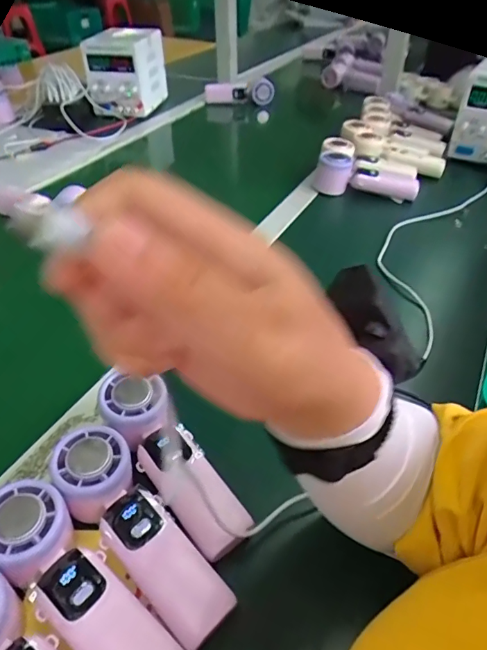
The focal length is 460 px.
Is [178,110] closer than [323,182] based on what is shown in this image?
No

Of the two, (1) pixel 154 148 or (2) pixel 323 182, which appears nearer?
(2) pixel 323 182

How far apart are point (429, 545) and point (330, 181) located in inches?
25.16

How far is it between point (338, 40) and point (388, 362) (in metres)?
1.879

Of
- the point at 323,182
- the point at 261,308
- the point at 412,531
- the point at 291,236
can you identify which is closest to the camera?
the point at 261,308

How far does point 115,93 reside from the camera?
41.86 inches

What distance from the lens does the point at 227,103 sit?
3.988ft

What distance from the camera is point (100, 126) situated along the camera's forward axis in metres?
1.123

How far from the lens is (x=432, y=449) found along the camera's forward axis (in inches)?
10.79

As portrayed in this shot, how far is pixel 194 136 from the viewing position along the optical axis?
1.309 m

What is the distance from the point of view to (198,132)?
4.280 feet

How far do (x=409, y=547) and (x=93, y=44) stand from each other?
1134 millimetres

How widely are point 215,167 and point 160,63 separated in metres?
0.336

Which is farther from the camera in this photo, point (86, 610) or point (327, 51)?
point (327, 51)

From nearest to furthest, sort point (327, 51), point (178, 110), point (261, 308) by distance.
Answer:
point (261, 308), point (178, 110), point (327, 51)

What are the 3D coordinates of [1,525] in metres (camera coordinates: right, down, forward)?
(-0.156, 0.129, 0.298)

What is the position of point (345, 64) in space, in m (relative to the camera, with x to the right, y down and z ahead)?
(0.324, -0.825, 1.466)

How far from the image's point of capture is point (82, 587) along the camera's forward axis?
28.8 centimetres

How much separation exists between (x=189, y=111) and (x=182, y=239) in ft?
4.106

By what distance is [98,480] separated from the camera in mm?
334

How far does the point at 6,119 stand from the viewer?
105.2 centimetres

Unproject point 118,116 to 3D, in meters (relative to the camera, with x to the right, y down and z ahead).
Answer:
(-0.296, -0.495, 1.099)

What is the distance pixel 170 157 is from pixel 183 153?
0.043 metres
